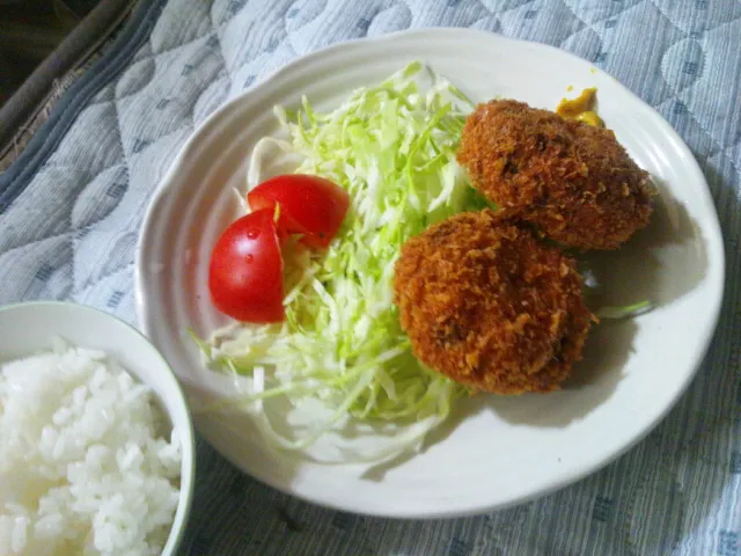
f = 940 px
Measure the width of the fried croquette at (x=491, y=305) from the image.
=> 0.082m.
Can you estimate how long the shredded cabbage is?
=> 0.181m.
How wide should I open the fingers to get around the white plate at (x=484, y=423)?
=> 0.245m.
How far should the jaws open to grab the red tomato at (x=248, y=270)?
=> 0.033m.
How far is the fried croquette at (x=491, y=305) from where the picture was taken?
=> 0.374m.
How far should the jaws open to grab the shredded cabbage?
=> 0.098m.
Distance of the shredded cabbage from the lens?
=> 0.431m.
